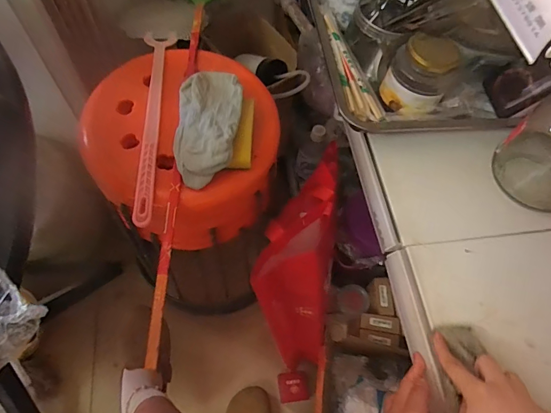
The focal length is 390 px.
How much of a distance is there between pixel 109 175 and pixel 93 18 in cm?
29.0

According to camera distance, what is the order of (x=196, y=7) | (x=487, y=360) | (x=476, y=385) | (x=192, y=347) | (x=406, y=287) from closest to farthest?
(x=476, y=385) → (x=487, y=360) → (x=406, y=287) → (x=196, y=7) → (x=192, y=347)

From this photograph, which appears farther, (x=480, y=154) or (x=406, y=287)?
(x=480, y=154)

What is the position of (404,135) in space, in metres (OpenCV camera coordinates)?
(0.196, -0.108, 0.603)

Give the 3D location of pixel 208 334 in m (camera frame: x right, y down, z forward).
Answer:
(-0.179, 0.342, 1.036)

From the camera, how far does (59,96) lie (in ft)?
2.27

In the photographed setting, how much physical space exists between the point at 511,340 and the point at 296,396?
51.0 centimetres

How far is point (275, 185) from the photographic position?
104.0cm

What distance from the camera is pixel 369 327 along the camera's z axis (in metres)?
0.72

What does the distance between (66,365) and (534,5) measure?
3.467 feet

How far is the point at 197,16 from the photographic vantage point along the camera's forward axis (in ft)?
2.14

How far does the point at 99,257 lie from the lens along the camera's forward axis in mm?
948

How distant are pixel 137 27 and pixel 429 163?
0.57m

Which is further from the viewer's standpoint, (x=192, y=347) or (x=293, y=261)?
(x=192, y=347)

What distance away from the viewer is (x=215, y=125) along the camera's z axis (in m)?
0.48

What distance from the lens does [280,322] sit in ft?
2.23

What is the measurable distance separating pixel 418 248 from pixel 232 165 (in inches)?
10.23

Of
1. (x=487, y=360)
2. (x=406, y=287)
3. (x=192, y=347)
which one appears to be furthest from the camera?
(x=192, y=347)

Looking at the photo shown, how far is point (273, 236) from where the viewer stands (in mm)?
599

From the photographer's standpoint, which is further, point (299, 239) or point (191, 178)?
point (299, 239)

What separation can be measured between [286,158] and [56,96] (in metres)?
0.54

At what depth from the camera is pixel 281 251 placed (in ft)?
2.05

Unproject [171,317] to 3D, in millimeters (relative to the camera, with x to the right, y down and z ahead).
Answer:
(-273, 293, 1020)
